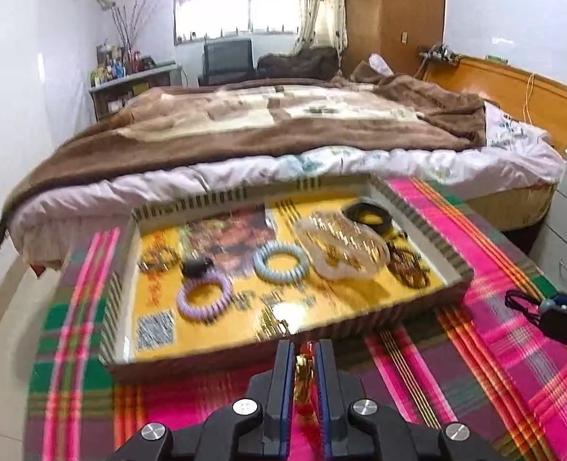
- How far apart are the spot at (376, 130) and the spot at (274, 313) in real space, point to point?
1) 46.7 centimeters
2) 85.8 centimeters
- 2) 85.8 centimeters
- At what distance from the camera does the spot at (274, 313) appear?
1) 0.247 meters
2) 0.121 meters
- 1) 0.247 meters
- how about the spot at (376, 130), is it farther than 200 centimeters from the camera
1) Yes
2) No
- 2) No
